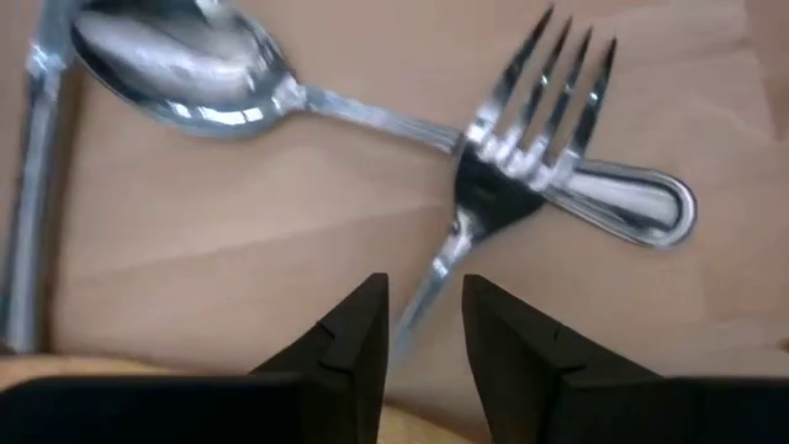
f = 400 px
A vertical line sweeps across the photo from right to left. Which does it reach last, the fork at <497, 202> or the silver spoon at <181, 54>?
the silver spoon
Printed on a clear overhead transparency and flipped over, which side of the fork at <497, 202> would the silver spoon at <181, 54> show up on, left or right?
right
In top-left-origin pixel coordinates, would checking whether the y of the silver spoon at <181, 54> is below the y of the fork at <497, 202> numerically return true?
yes
